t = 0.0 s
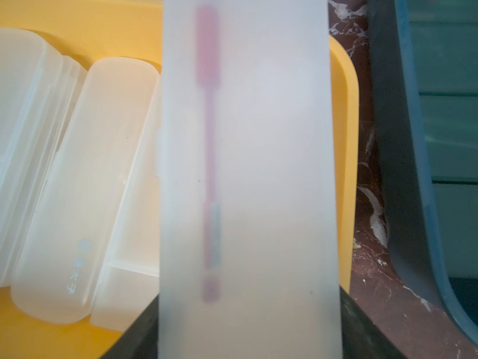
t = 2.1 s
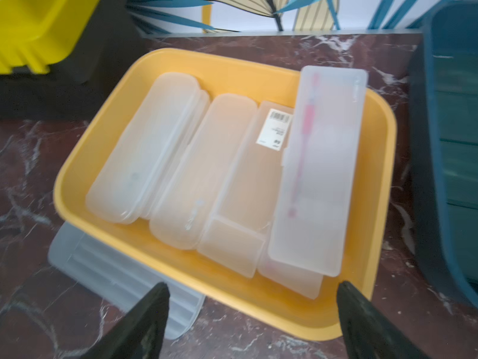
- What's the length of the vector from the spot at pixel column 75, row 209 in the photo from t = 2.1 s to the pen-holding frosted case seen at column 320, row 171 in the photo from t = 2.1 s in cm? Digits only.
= 27.8
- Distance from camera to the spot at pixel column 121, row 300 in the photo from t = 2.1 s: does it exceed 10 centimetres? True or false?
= true
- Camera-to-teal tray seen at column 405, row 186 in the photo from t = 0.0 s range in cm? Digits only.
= 13.4
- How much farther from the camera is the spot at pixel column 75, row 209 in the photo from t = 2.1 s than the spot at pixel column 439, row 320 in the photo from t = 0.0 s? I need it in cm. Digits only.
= 7.9
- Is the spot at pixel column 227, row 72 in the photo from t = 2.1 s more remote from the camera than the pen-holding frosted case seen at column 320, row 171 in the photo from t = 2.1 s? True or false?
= true
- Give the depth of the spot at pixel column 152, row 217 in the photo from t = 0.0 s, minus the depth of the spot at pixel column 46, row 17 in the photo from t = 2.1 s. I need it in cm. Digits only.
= -4.4
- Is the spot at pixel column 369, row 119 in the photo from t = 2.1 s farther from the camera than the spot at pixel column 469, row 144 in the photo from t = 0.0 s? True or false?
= true
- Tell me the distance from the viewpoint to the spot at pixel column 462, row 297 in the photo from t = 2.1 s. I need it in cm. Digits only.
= 15.6
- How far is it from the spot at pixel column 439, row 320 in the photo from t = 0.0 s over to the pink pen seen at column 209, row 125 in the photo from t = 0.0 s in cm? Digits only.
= 24.8
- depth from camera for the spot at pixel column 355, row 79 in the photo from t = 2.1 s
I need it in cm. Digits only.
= 19.9
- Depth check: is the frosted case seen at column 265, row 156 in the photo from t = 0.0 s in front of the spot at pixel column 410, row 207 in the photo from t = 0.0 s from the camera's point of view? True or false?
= true
